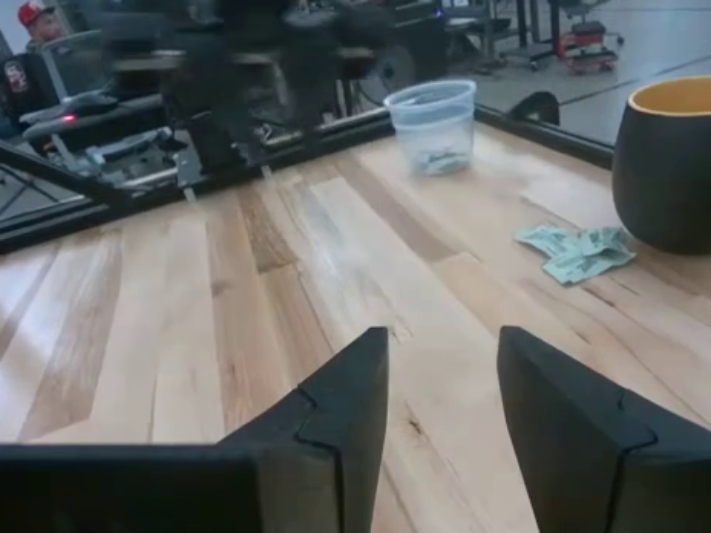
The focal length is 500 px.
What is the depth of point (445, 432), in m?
0.267
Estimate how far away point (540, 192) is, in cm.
49.3
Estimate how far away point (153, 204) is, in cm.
67.9
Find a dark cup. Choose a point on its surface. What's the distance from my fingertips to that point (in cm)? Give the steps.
Where the fingertips would meet: at (445, 344), depth ≈ 10.9 cm
Dark cup: at (699, 158), depth ≈ 30.3 cm
Ahead = object depth - fingertip depth = 30.3 - 10.9 = 19.4 cm
Right of the fingertips ≈ 17.5 cm
Down from the fingertips ≈ -8.1 cm
Total distance = √(ahead² + right² + down²) = √(19.4² + 17.5² + (-8.1)²) = 27.4 cm
